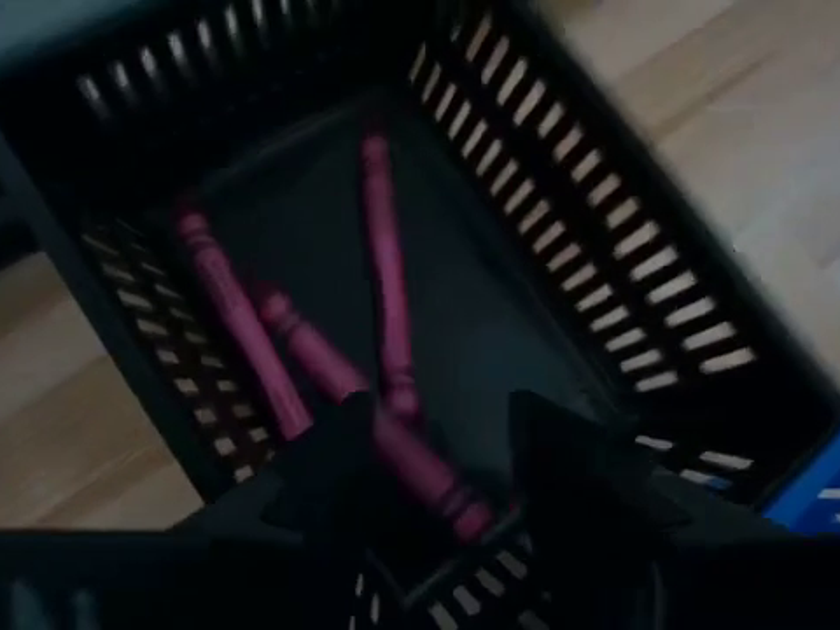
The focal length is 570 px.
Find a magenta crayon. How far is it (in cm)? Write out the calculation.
Pixel: (403, 401)
Edges: (371, 134), (404, 421)
Apparent size = √((404 - 371)² + (421 - 134)²) = 289 px
Physical size ≈ 8.4 cm
Distance = focal length × physical size / apparent size = 570 × 8.4 / 289 = 16.6 cm
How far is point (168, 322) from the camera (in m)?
0.125
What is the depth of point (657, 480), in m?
0.069
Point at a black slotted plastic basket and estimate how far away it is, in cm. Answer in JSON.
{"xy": [581, 294], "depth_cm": 15.4}
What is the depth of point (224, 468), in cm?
10.1
